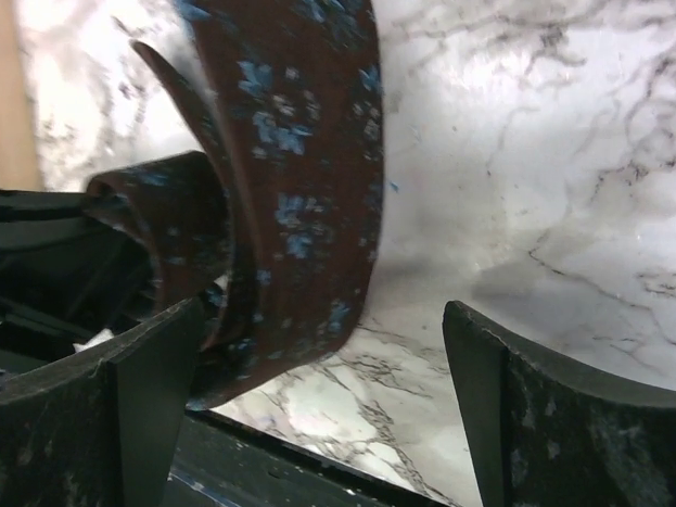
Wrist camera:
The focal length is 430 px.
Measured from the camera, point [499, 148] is 14.1 centimeters away.
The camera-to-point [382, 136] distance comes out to 16.0 centimeters.
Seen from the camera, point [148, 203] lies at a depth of 17.5 centimeters.
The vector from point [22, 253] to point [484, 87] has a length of 18.5 centimeters.
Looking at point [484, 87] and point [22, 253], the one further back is point [22, 253].
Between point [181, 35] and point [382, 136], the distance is 12.6 centimeters.
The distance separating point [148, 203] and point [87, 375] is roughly 10.6 centimeters.
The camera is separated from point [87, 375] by 8.3 centimeters.
